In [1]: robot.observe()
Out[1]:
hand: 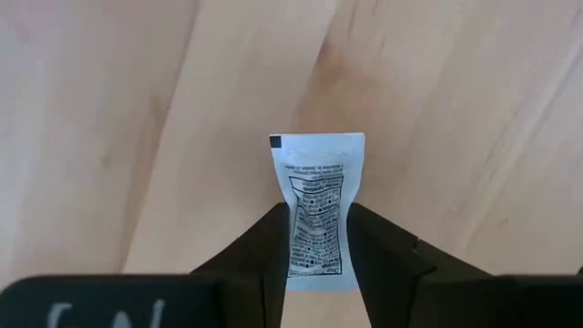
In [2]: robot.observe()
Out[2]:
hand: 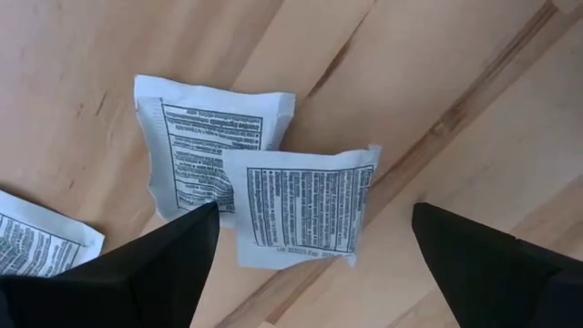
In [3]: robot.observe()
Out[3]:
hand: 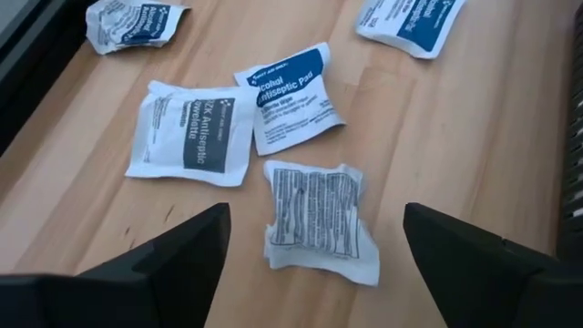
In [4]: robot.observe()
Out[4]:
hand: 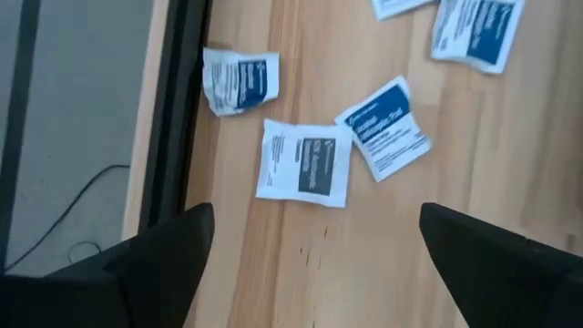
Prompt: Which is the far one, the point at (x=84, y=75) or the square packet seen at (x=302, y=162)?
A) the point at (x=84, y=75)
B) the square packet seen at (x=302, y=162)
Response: A

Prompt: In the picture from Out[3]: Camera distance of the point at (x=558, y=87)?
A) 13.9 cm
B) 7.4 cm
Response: A

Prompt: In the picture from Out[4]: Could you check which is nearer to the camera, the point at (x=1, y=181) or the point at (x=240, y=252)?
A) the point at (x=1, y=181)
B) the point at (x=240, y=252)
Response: B

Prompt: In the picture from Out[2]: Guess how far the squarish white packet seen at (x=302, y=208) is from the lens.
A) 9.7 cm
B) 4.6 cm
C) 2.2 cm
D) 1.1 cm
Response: A

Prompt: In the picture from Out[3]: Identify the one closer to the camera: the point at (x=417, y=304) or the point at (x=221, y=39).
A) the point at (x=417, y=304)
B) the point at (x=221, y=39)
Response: A

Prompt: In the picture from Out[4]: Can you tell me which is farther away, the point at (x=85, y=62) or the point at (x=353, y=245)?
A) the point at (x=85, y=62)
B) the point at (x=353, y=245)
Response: A

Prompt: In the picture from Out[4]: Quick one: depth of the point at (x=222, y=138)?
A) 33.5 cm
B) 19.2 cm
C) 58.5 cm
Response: B

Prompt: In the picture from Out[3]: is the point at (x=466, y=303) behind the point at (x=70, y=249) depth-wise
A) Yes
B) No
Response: B

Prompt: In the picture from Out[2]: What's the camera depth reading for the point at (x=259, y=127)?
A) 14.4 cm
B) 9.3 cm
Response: B

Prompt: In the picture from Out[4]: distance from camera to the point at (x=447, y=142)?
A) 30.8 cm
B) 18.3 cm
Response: B

